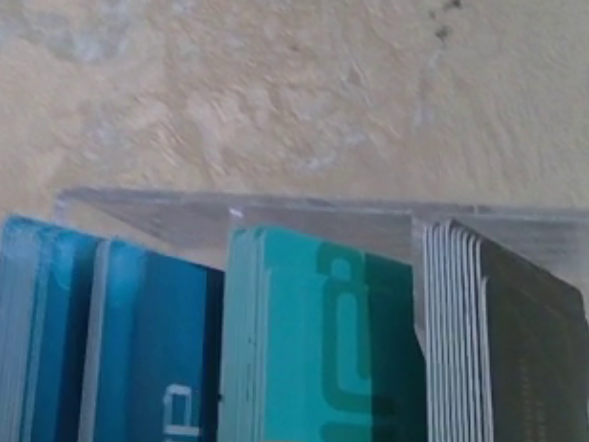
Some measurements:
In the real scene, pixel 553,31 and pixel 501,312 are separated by 10.0 centimetres, point to point.
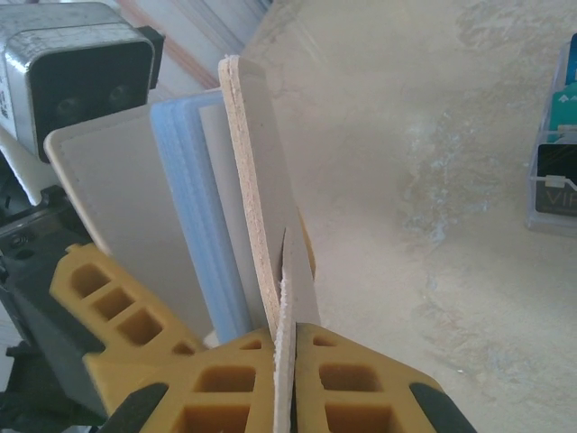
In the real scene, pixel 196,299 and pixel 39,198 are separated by 7.7 centimetres, point to point.
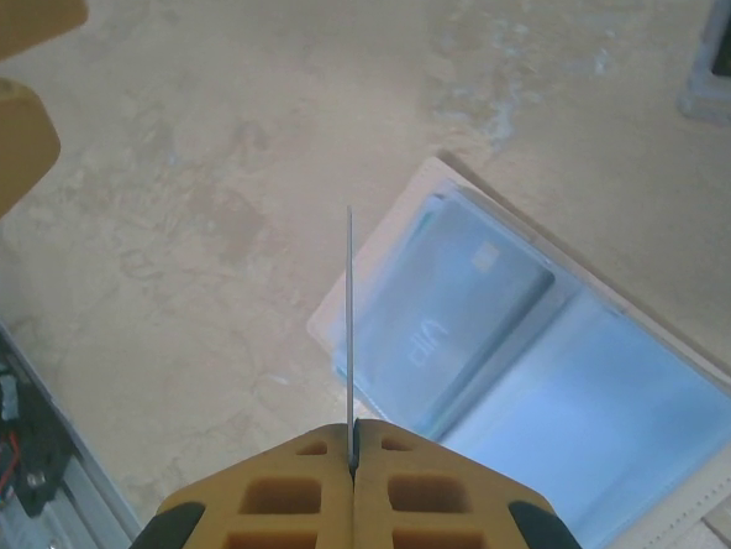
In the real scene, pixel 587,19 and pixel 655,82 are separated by 3.9 centimetres, point to point.
